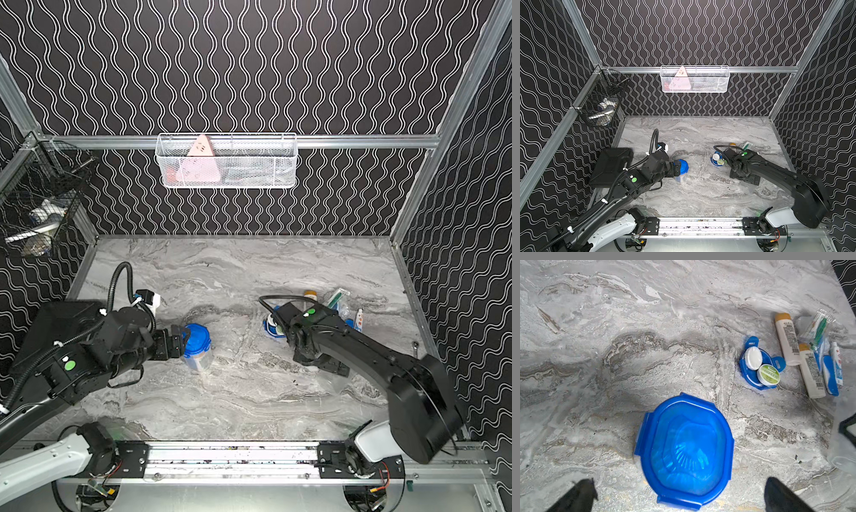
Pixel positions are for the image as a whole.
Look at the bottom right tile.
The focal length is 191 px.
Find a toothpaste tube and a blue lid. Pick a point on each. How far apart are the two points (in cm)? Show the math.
Toothpaste tube: at (836, 365), depth ≈ 48.1 cm
Blue lid: at (686, 448), depth ≈ 15.9 cm
Offset across the image ≈ 40.2 cm
Depth offset = 48.1 - 15.9 = 32.2 cm
Straight-line distance = sqrt(offset across the image^2 + depth offset^2) = sqrt(40.2^2 + 32.2^2) = 51.5 cm
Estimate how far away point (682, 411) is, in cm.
17.0
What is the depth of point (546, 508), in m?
0.230
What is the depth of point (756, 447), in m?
0.347
